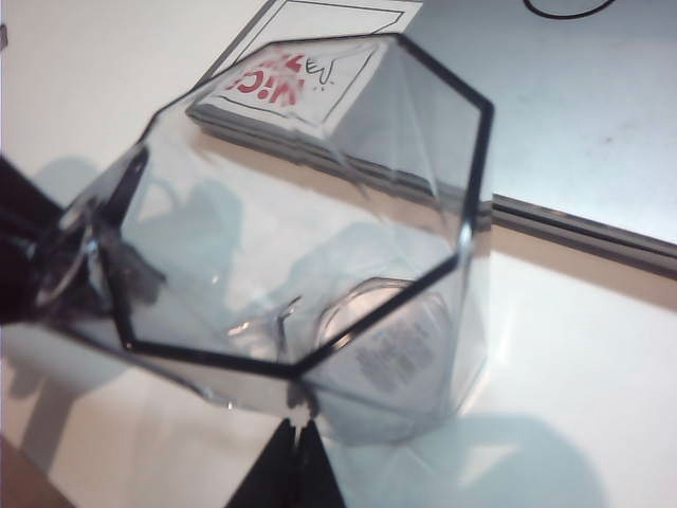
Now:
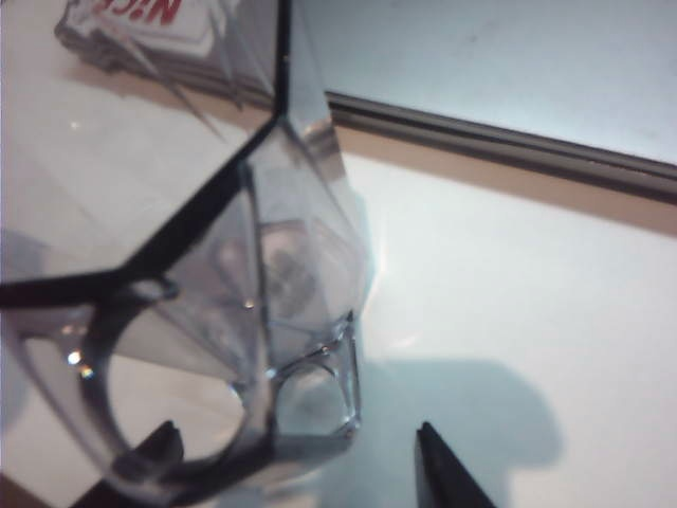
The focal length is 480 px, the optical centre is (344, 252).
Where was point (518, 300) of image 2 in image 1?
[659, 423]
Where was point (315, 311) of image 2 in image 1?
[431, 409]
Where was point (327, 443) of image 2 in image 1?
out of view
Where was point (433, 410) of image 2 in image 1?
out of view
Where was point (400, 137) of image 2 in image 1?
[522, 230]
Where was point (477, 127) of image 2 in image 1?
[615, 233]
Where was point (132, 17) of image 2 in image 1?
[259, 96]
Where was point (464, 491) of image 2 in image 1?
on the gripper
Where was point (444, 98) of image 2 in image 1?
[578, 200]
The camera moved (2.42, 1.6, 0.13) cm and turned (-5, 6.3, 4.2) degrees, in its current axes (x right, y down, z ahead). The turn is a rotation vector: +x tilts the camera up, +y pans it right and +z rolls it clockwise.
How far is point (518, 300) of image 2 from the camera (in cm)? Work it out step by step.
Same point in image 1: (659, 423)
Lens distortion: small
Corrected for the turn = (659, 423) rotated by (5, -6.3, -4.2) degrees = (591, 349)
Parallax in x = 591 - 518 = 73 px
Pixels from centre = 591 - 344 = 247 px
Depth = (focal length * move right - pixels from centre * move ahead) / parallax = (480 * 2.42 - 247 * 0.13) / 73 = (1161.6 - 32.11) / 73 = 1129.49 / 73 = 15.5 cm
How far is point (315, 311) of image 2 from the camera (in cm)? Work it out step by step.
Same point in image 1: (431, 409)
Lens distortion: small
Corrected for the turn = (431, 409) rotated by (5, -6.3, -4.2) degrees = (385, 357)
Parallax in x = 385 - 315 = 70 px
Pixels from centre = 385 - 344 = 41 px
Depth = (focal length * move right - pixels from centre * move ahead) / parallax = (480 * 2.42 - 41 * 0.13) / 70 = (1161.6 - 5.33) / 70 = 1156.27 / 70 = 16.5 cm
